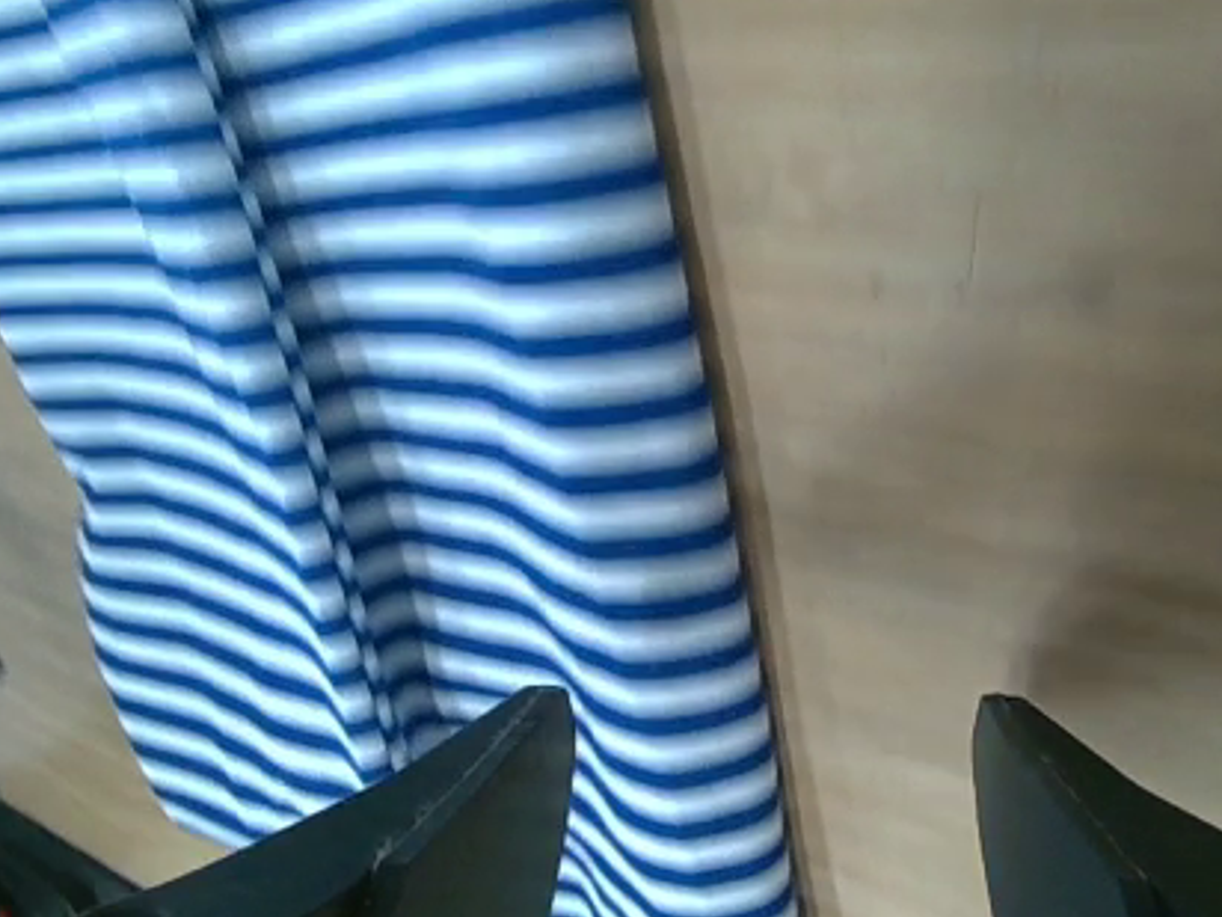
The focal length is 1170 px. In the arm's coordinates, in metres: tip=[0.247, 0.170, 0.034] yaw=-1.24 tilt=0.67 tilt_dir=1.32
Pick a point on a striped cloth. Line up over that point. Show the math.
Striped cloth: pixel (292, 129)
Spot straight below the gripper: (861, 628)
Gap right in the image ≈ -0.090 m
Gap up in the image ≈ 0.062 m
Image right, in the arm's axes = (cos(yaw), sin(yaw)) = (cos(-1.24), sin(-1.24)) = (0.325, -0.946)
Image up, in the arm's axes = (-sin(yaw), cos(yaw)) = (0.946, 0.325)
Move = gap right × image right + gap up × image up = -0.090 × (0.325, -0.946) + 0.062 × (0.946, 0.325) = (0.029, 0.105) m
Target = tip + move = (0.247, 0.170) + (0.029, 0.105) = (0.276, 0.275) m
Length of the move = √(0.029² + 0.105²) = 0.109 m
Lined up before the move (within 0.02 m)? 0.109 ≥ 0.02, so no
